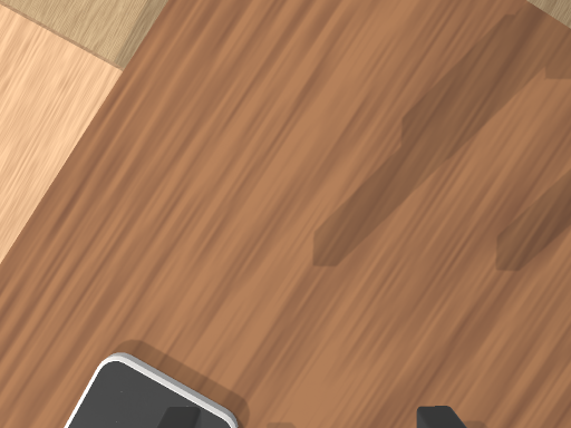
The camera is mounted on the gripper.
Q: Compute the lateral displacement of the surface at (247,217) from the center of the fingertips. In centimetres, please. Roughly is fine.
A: 3 centimetres left
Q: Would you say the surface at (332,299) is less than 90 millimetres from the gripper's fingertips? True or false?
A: true
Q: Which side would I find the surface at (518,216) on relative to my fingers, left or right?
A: right
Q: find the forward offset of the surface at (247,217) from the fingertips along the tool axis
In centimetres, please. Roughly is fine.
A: around 6 centimetres
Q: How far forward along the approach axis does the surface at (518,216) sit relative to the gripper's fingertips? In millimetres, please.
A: around 61 millimetres
